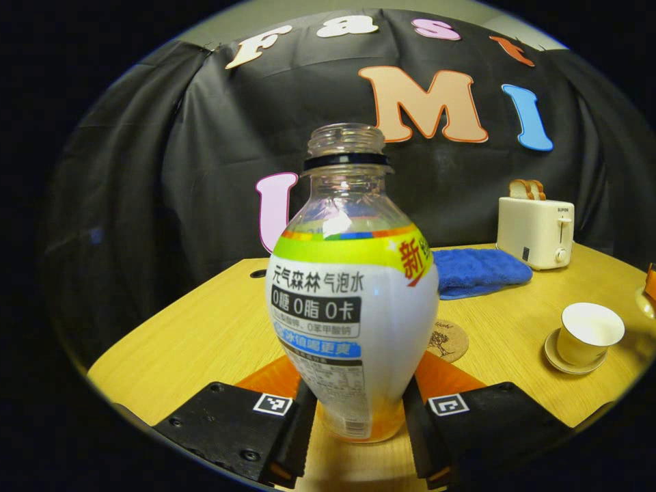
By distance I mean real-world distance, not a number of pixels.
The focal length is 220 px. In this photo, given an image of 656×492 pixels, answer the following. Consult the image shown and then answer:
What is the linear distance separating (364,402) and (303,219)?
3.58 inches

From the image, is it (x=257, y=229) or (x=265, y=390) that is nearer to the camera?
(x=265, y=390)

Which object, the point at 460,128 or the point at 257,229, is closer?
the point at 460,128

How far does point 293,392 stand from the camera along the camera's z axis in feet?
0.257

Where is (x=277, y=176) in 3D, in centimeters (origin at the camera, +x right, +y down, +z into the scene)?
(-15.4, -22.8, 60.1)

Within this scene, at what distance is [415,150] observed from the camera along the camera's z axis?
0.484 meters

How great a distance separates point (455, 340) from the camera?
0.177 metres

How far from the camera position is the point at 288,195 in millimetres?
611

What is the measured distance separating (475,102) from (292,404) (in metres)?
0.764

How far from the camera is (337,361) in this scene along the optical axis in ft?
0.198

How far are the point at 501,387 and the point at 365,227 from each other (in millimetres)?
95

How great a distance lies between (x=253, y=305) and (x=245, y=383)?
11.40 inches

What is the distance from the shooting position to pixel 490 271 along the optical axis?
27.3 cm

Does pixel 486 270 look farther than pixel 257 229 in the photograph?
No

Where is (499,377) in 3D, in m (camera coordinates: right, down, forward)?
(0.143, 0.132, 0.111)

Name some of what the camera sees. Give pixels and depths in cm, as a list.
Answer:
- counter [197, 335]: 26.2 cm

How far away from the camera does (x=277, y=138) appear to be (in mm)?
566

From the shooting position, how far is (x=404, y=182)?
20.40 inches
